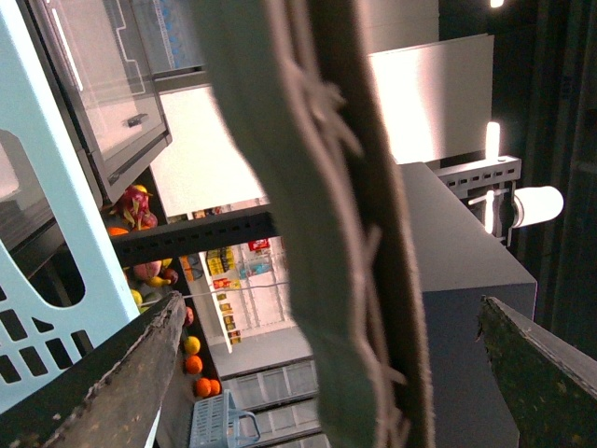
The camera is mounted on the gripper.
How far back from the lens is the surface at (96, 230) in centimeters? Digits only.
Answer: 21.3
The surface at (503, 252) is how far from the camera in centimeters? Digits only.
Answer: 34.6
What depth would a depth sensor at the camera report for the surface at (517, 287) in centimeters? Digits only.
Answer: 30.1
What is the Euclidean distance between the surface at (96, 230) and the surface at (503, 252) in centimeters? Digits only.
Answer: 33.6
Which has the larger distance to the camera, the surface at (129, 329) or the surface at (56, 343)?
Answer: surface at (56, 343)
